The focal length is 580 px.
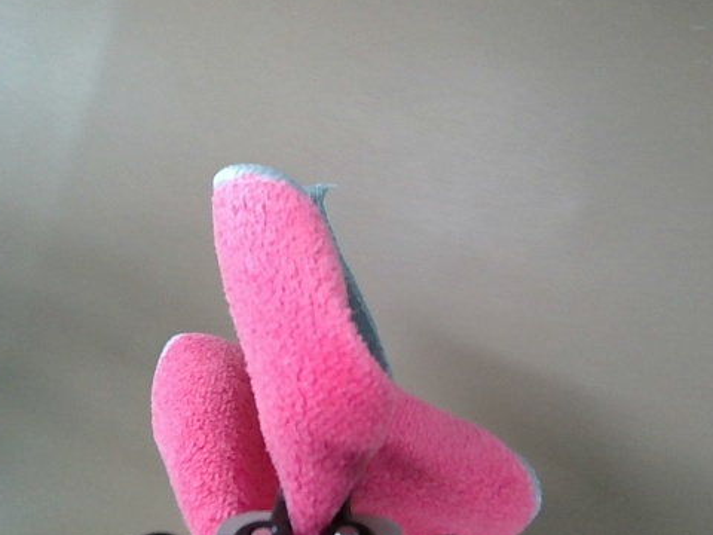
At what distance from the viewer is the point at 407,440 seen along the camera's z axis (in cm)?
16.2

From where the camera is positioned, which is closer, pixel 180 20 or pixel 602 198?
pixel 602 198

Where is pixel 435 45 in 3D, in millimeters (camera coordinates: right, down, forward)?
(60, -168, 439)

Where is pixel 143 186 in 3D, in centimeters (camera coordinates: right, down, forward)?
(-19.1, -7.2, 51.8)

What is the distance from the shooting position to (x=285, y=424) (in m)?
0.146

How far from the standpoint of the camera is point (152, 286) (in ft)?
1.672

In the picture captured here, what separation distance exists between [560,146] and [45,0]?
508 millimetres

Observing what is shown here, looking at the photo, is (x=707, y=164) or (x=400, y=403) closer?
(x=400, y=403)

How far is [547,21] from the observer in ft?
1.356

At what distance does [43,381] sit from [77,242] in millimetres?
137

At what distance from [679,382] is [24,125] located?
2.018 feet

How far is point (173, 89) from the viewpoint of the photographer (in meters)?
0.512

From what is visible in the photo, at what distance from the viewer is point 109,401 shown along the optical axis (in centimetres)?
52.0

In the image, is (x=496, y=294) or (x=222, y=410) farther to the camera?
(x=496, y=294)

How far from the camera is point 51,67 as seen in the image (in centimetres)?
56.0

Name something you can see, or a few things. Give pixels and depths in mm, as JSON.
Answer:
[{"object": "towel", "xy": [312, 401], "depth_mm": 145}]

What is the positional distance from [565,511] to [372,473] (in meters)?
0.296

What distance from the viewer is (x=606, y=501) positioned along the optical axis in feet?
1.273
